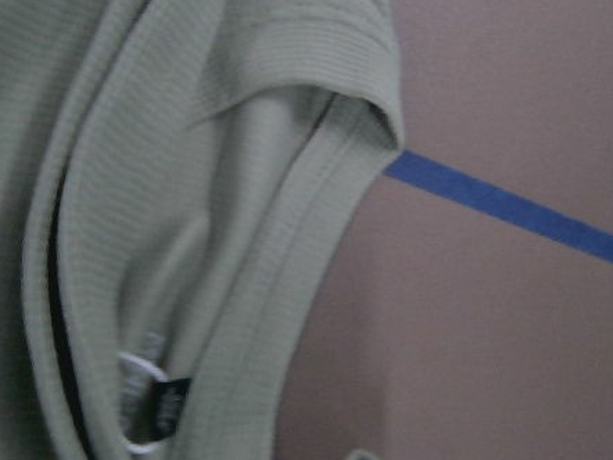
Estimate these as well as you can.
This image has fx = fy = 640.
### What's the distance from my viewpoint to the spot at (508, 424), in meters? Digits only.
0.205

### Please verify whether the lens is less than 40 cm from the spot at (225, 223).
Yes.

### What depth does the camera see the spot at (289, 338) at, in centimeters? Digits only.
17.3

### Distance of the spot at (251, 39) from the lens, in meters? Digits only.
0.168

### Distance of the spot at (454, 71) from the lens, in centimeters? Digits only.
20.4

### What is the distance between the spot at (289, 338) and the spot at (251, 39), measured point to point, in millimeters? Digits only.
80

